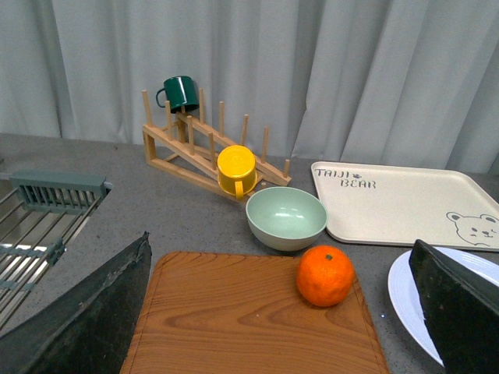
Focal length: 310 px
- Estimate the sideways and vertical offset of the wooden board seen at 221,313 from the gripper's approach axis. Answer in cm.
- The sideways and vertical offset from the gripper's axis to the wooden board seen at 221,313 is 4.6 cm to the left and 27.1 cm down.
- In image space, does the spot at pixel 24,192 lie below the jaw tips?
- No.
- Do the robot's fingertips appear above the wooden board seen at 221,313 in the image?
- Yes.
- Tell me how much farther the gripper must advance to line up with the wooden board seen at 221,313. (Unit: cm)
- 19.1 cm forward.
